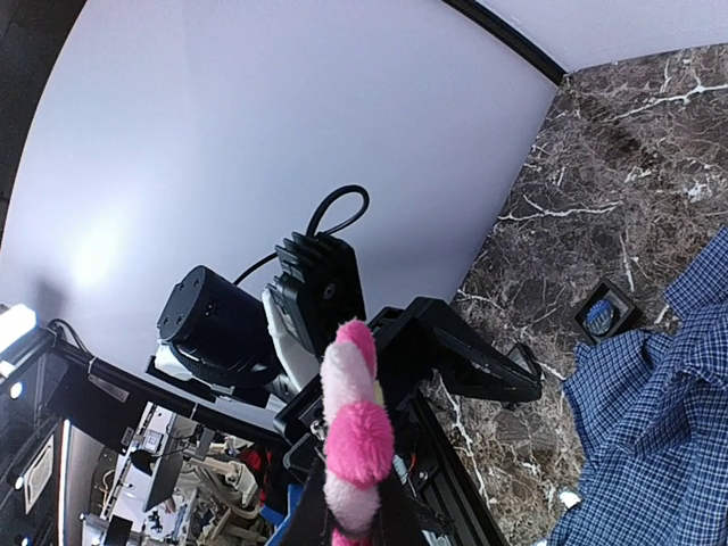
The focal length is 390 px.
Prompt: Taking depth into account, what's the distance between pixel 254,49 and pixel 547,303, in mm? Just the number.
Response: 636

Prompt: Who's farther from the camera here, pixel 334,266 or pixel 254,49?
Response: pixel 254,49

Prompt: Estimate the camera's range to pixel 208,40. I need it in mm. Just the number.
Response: 582

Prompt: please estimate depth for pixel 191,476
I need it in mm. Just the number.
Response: 2530

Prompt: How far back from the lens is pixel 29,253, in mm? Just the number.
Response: 636

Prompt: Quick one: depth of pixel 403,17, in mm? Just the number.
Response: 617

